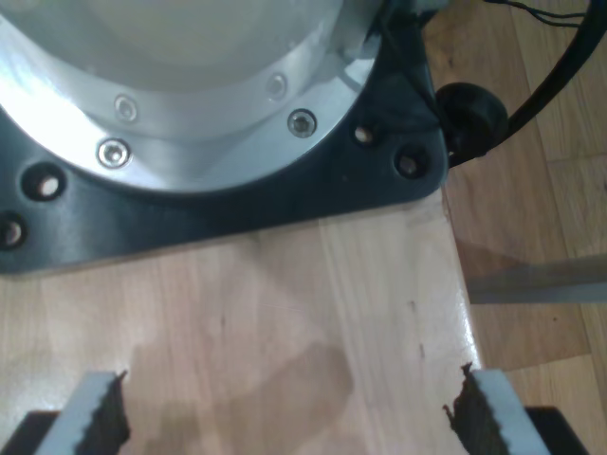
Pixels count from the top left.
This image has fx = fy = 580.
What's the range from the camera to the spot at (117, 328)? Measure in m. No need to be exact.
0.17 m
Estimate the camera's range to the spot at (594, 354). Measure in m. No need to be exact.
0.92 m
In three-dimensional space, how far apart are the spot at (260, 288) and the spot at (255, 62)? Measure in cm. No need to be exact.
7 cm
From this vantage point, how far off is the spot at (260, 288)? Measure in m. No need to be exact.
0.18 m
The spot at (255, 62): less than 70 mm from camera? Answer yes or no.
No
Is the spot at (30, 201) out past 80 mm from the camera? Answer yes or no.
Yes
